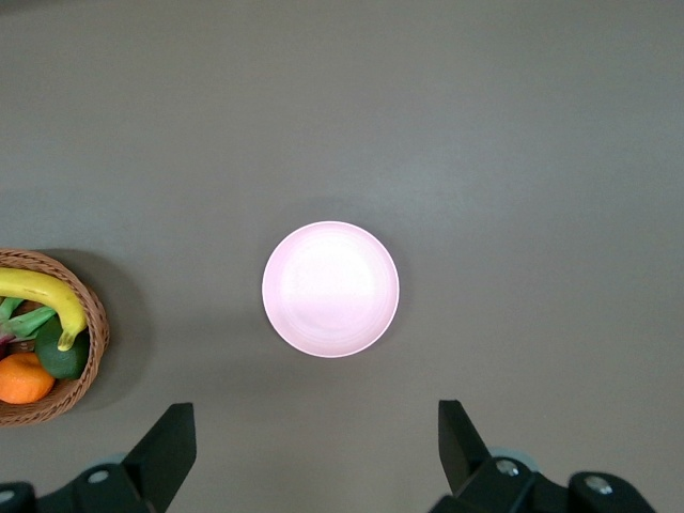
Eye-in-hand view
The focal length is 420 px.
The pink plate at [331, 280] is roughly 196 mm across.
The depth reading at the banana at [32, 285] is 567 mm.
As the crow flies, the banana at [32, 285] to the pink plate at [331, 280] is 416 mm.
